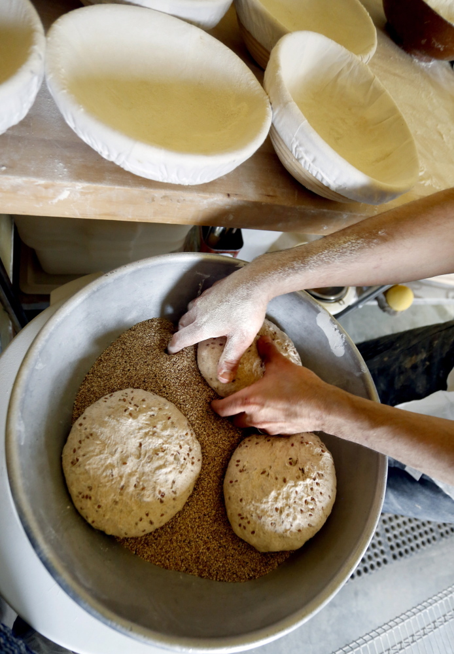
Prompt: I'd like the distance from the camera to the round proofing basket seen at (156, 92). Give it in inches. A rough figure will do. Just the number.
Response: 23

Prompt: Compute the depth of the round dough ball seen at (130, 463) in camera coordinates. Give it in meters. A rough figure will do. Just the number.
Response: 0.54

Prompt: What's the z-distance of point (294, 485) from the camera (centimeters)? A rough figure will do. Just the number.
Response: 57

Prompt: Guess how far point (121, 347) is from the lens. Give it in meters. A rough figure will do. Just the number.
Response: 0.61

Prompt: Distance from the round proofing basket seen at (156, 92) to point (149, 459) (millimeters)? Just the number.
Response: 445

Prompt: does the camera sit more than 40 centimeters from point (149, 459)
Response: Yep

